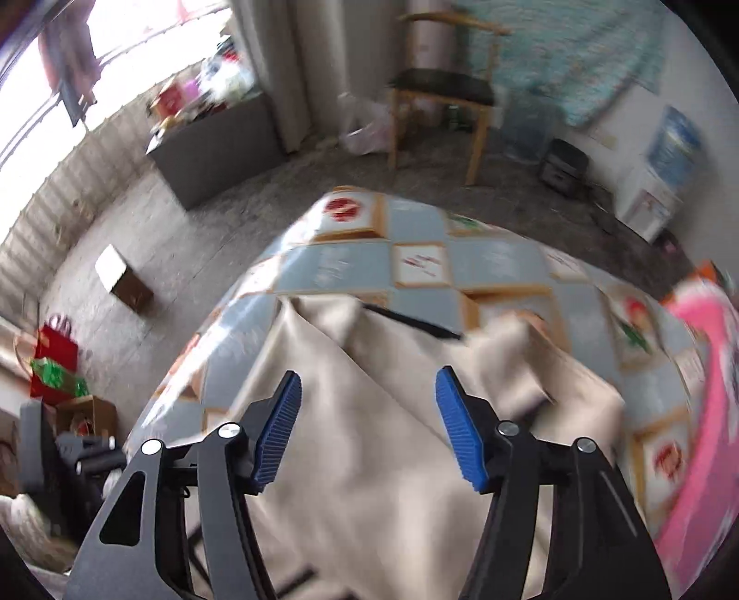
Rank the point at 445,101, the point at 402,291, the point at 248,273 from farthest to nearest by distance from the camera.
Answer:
1. the point at 445,101
2. the point at 248,273
3. the point at 402,291

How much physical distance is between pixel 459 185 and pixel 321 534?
1242mm

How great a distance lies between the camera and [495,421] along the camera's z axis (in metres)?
0.08

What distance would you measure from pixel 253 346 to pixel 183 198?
1.21 meters

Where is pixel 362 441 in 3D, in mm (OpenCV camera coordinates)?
(-3, 125, 239)

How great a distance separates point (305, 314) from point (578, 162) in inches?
55.39

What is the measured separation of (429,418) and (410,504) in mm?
86

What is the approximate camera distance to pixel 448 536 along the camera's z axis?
0.19 meters

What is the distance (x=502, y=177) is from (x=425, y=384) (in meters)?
1.25

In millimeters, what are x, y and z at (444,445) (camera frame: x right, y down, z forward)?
(73, 130, 234)

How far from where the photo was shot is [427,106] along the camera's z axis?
123.4 cm

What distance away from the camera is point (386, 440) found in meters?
0.24

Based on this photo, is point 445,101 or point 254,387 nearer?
point 254,387

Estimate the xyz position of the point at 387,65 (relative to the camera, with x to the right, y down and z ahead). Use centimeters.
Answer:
(11.5, -126.0, 109.0)

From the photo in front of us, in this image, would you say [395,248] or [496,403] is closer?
[496,403]

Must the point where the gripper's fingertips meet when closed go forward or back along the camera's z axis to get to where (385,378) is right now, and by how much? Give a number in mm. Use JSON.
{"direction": "forward", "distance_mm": 141}

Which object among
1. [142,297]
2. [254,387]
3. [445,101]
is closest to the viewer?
[254,387]

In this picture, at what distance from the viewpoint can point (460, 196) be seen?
1.07m

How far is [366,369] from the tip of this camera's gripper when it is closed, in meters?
0.15

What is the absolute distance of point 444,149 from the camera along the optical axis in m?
1.24

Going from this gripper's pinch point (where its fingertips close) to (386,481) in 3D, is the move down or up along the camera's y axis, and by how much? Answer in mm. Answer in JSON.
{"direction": "down", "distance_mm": 123}

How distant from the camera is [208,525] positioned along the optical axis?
39 millimetres

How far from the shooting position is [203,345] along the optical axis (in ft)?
1.03

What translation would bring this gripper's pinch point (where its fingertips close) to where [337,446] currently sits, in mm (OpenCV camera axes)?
(-27, 94, 110)

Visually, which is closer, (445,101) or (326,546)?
(326,546)

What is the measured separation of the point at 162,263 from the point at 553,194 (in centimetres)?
185.0

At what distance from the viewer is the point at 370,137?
3.741ft
